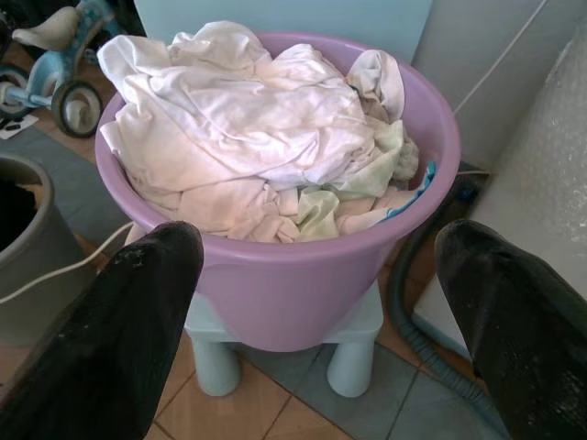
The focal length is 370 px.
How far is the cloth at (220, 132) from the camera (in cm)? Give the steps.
True size ≈ 26.8 cm
Endpoints: (105, 137), (402, 126)
Size in pixels = √((402 - 105)² + (137 - 126)²) = 297 px
Distance from the camera = focal length × true size / size in pixels = 370 × 26.8 / 297 = 33.4 cm
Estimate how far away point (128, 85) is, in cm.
33.0
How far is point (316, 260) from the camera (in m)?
0.249
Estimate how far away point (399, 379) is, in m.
0.796
